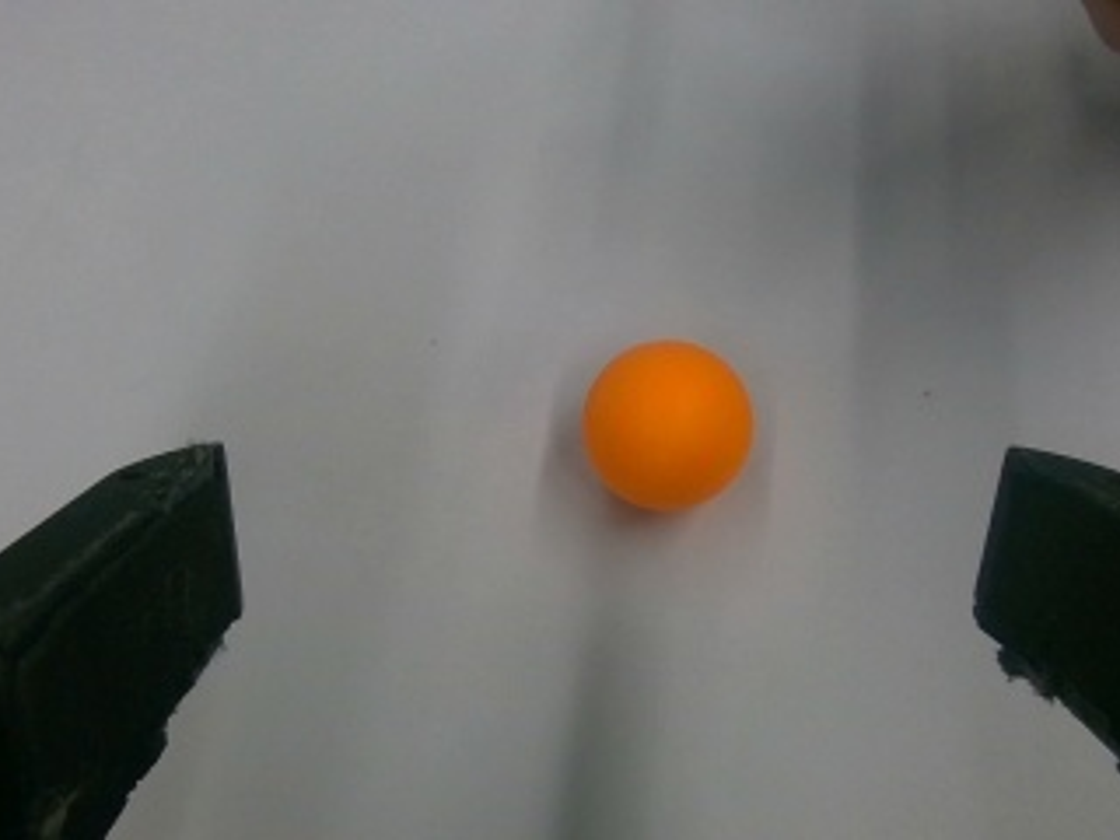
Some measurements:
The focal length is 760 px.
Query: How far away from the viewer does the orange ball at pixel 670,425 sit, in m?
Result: About 0.162 m.
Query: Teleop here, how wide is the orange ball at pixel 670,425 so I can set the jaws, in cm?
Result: Around 3.6 cm, I'd say.
